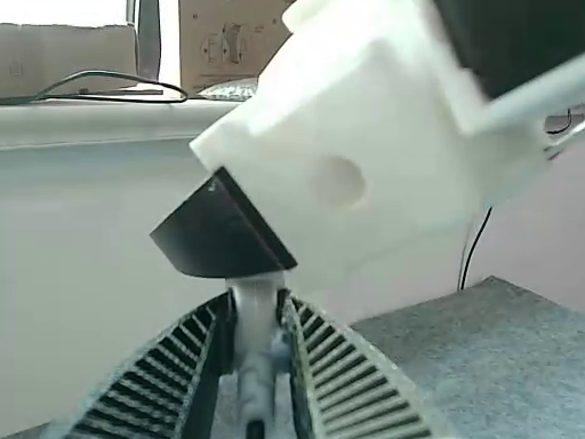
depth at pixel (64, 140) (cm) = 36.3
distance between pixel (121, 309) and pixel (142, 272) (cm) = 3.6
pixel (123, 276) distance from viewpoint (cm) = 44.3
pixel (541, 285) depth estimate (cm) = 75.3
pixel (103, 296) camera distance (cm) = 43.6
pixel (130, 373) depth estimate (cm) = 9.4
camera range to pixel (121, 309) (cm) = 44.7
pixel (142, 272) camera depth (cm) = 45.2
